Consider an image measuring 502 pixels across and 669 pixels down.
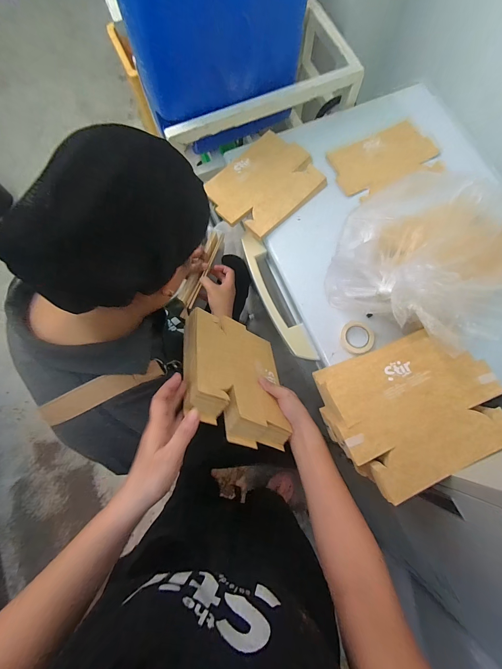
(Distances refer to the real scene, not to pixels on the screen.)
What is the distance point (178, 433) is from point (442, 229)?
471 millimetres

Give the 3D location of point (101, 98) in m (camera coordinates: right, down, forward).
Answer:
(-0.885, -1.398, 1.738)

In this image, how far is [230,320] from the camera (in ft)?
1.914

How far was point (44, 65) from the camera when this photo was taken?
1.827 m

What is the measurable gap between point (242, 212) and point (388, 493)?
562mm

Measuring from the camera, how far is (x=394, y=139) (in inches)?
25.94

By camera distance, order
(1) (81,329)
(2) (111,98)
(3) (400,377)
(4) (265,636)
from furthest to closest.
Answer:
(2) (111,98), (3) (400,377), (1) (81,329), (4) (265,636)

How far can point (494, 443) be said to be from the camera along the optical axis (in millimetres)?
409

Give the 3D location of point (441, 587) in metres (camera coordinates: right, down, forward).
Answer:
(0.427, 0.566, 0.657)

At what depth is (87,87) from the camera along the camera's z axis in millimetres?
1757

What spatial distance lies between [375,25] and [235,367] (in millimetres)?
924

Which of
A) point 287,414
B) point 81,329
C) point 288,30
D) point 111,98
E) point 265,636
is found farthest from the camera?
point 111,98

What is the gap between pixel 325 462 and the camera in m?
0.422

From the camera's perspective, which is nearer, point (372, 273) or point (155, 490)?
point (155, 490)

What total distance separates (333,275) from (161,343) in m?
0.300

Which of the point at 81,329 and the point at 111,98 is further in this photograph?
the point at 111,98

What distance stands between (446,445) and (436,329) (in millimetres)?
168

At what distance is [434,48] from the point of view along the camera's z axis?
0.694 meters

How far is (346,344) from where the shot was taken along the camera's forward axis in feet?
1.787

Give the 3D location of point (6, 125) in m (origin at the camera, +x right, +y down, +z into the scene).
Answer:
(-1.382, -1.184, 1.663)

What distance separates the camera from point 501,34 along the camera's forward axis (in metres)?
0.602

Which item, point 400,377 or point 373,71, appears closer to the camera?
point 400,377

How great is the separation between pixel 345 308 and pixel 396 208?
0.183 m
